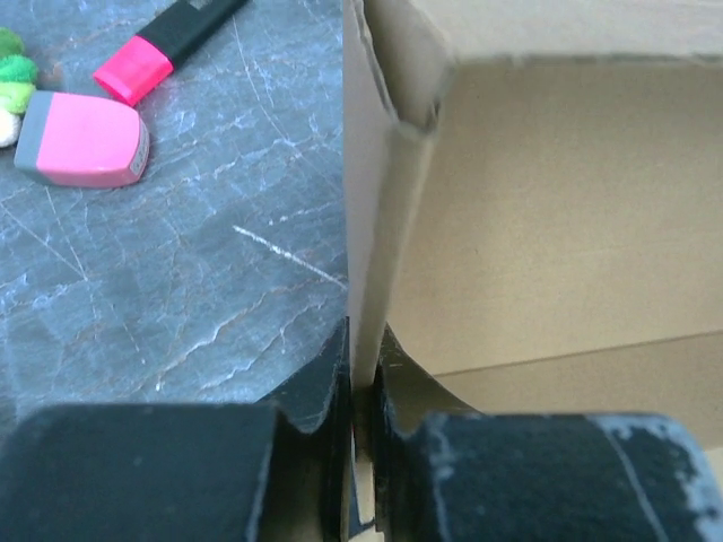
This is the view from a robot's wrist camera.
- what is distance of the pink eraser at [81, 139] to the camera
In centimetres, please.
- It's about 21.3 cm away.
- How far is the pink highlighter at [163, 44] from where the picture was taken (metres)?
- Its depth is about 0.236 m.
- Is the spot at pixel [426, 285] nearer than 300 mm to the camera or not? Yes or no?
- Yes
